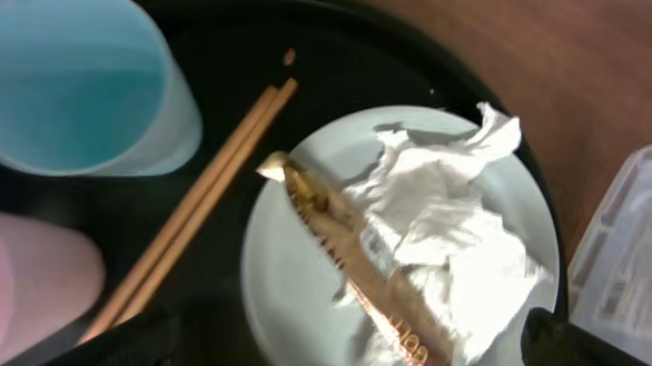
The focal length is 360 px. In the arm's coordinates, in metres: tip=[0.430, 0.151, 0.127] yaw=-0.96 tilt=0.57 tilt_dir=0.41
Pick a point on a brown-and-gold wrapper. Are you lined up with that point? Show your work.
Brown-and-gold wrapper: at (357, 276)
Going straight down, the gripper lands at: (321, 276)
Error right in the image ~ 0.017 m
Error up in the image ~ 0.003 m
Image right, in the arm's axes = (cos(yaw), sin(yaw)) = (cos(-0.96), sin(-0.96)) = (0.574, -0.819)
Image up, in the arm's axes = (-sin(yaw), cos(yaw)) = (0.819, 0.574)
Move = error right * image right + error up * image up = 0.017 * (0.574, -0.819) + 0.003 * (0.819, 0.574) = (0.012, -0.012) m
Goal = tip + move = (0.430, 0.151) + (0.012, -0.012) = (0.442, 0.139) m
Distance to move = sqrt(0.012**2 + (-0.012)**2) = 0.017 m
Lined up (within 0.02 m)? 0.017 < 0.02, so yes
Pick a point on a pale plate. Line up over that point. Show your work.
Pale plate: at (278, 294)
Going straight down, the gripper lands at: (321, 276)
Error right in the image ~ -0.025 m
Error up in the image ~ -0.010 m
Image right, in the arm's axes = (cos(yaw), sin(yaw)) = (cos(-0.96), sin(-0.96)) = (0.574, -0.819)
Image up, in the arm's axes = (-sin(yaw), cos(yaw)) = (0.819, 0.574)
Move = error right * image right + error up * image up = -0.025 * (0.574, -0.819) + (-0.010) * (0.819, 0.574) = (-0.023, 0.015) m
Goal = tip + move = (0.430, 0.151) + (-0.023, 0.015) = (0.407, 0.166) m
Distance to move = sqrt((-0.023)**2 + 0.015**2) = 0.027 m
Already lined up (within 0.02 m)? 0.027 >= 0.02, so no
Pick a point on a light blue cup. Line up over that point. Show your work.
Light blue cup: at (72, 83)
Going straight down, the gripper lands at: (321, 276)
Error right in the image ~ -0.123 m
Error up in the image ~ 0.095 m
Image right, in the arm's axes = (cos(yaw), sin(yaw)) = (cos(-0.96), sin(-0.96)) = (0.574, -0.819)
Image up, in the arm's axes = (-sin(yaw), cos(yaw)) = (0.819, 0.574)
Move = error right * image right + error up * image up = -0.123 * (0.574, -0.819) + 0.095 * (0.819, 0.574) = (0.007, 0.155) m
Goal = tip + move = (0.430, 0.151) + (0.007, 0.155) = (0.437, 0.306) m
Distance to move = sqrt(0.007**2 + 0.155**2) = 0.155 m
Already lined up (within 0.02 m)? 0.155 >= 0.02, so no
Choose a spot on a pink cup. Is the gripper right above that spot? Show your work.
Pink cup: at (36, 294)
Going straight down, the gripper lands at: (321, 276)
Error right in the image ~ -0.118 m
Error up in the image ~ -0.001 m
Image right, in the arm's axes = (cos(yaw), sin(yaw)) = (cos(-0.96), sin(-0.96)) = (0.574, -0.819)
Image up, in the arm's axes = (-sin(yaw), cos(yaw)) = (0.819, 0.574)
Move = error right * image right + error up * image up = -0.118 * (0.574, -0.819) + (-0.001) * (0.819, 0.574) = (-0.069, 0.096) m
Goal = tip + move = (0.430, 0.151) + (-0.069, 0.096) = (0.361, 0.247) m
Distance to move = sqrt((-0.069)**2 + 0.096**2) = 0.118 m
Lined up (within 0.02 m)? 0.118 >= 0.02, so no
